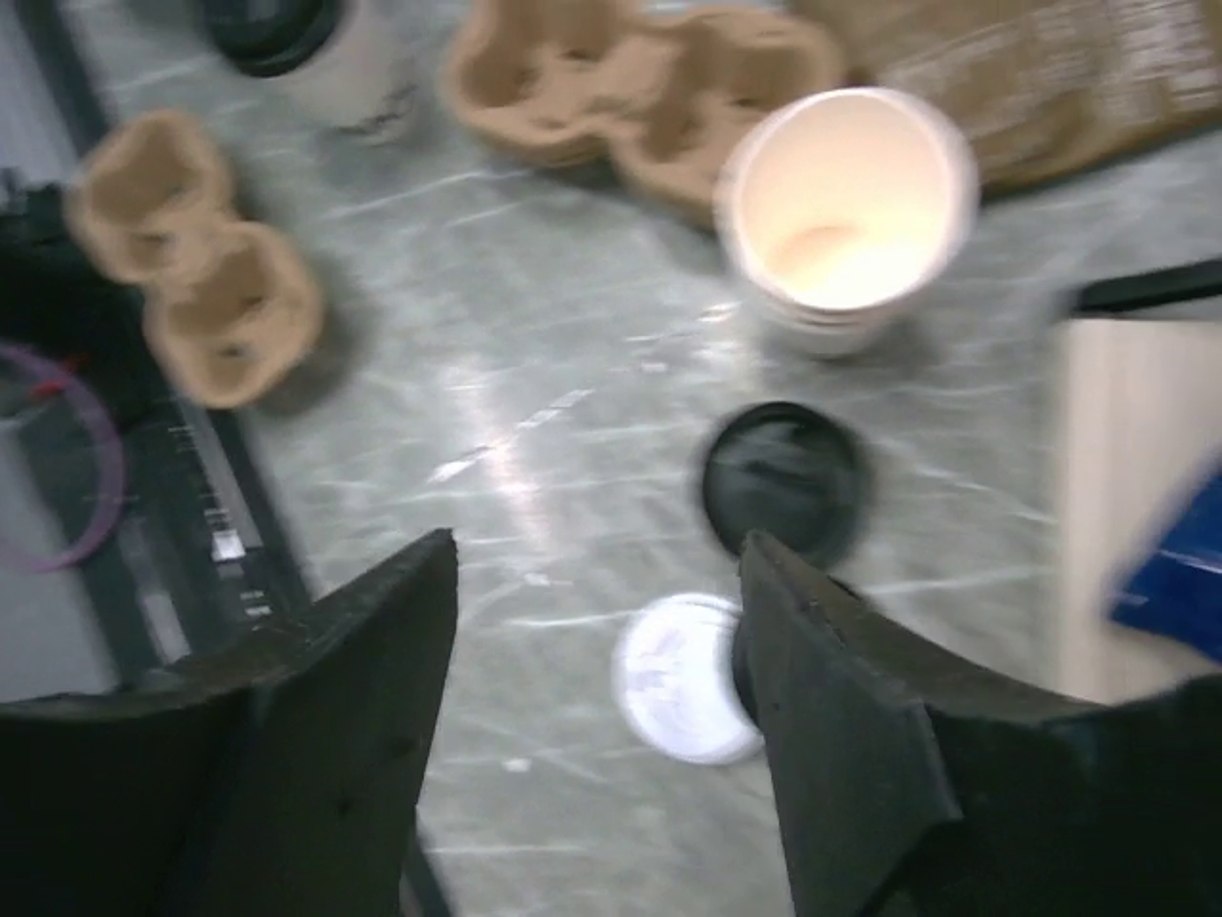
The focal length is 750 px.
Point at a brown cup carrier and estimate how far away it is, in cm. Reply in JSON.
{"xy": [231, 295], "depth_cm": 49.1}
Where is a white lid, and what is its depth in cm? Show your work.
Location: (676, 696)
Opposite edges: (667, 598), (696, 762)
Apparent span = √((696 - 667)² + (762 - 598)²) = 167 px
Real span ≈ 8.5 cm
Depth = focal length · real span / apparent span = 750 · 8.5 / 167 = 38.2 cm
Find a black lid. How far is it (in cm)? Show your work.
Location: (787, 476)
Opposite edges: (705, 470), (867, 495)
Apparent span = √((867 - 705)² + (495 - 470)²) = 164 px
Real span ≈ 8.7 cm
Depth = focal length · real span / apparent span = 750 · 8.7 / 164 = 39.8 cm
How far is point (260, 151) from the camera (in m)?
0.519
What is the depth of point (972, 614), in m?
0.392
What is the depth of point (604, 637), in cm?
43.2
